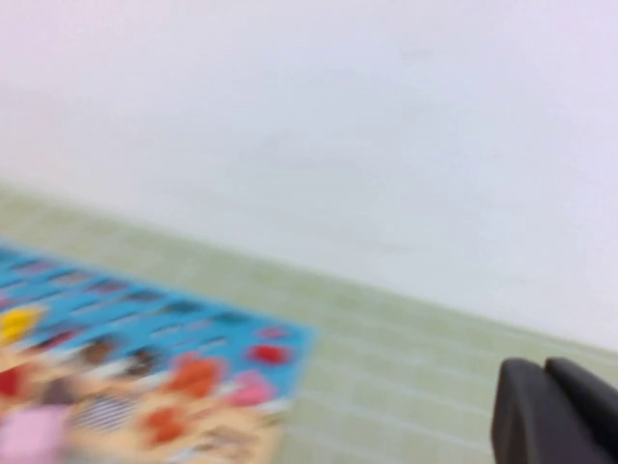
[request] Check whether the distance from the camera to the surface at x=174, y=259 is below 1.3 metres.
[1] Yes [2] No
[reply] [1]
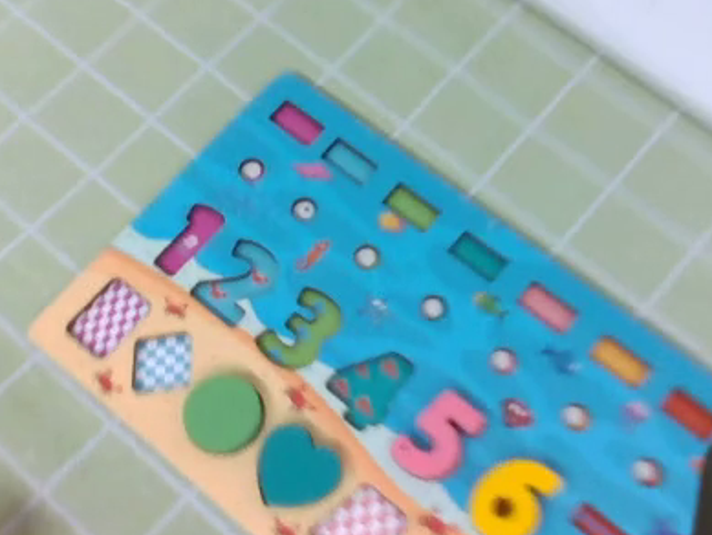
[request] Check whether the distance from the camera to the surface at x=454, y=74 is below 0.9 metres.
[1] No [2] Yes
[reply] [2]
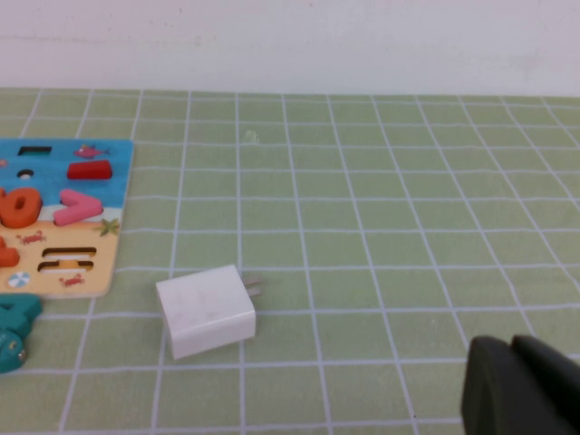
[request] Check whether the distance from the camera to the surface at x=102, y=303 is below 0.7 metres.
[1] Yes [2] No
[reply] [1]
